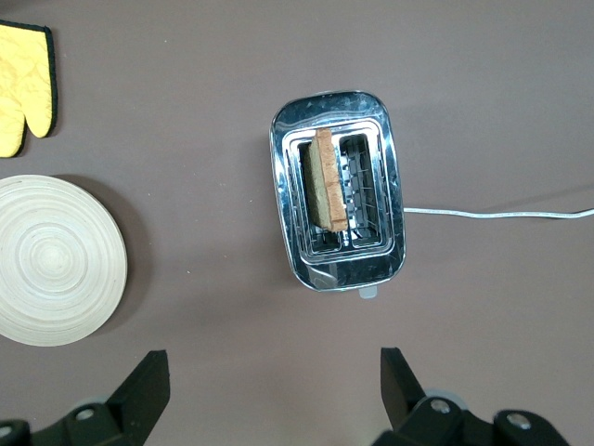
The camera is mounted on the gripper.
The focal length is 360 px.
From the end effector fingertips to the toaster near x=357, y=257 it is 30 cm.
